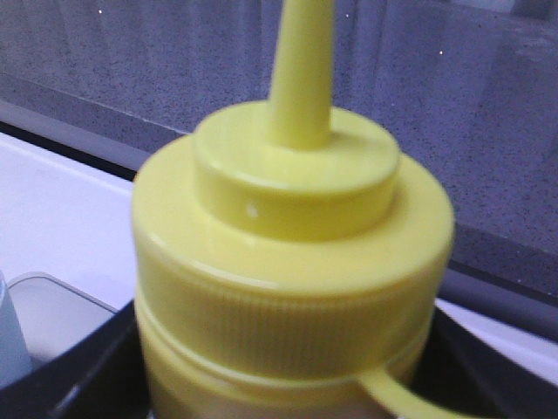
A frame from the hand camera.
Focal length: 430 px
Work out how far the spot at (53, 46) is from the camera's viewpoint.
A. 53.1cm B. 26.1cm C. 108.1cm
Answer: A
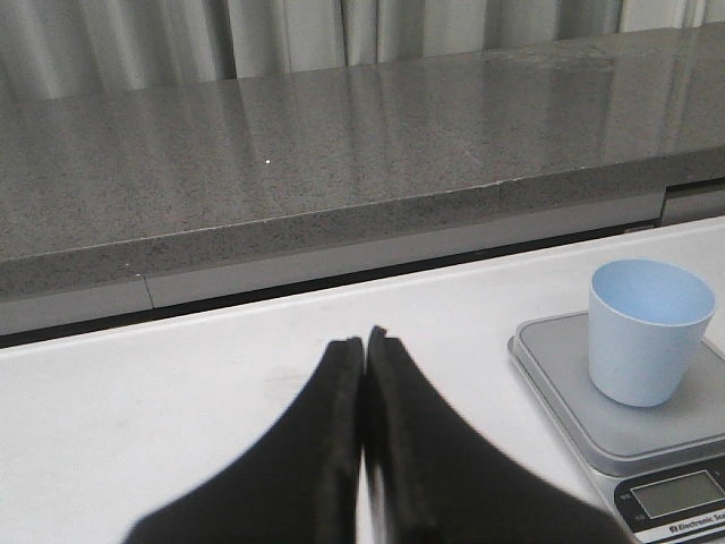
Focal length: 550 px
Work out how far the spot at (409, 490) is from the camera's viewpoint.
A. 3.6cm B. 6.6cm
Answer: B
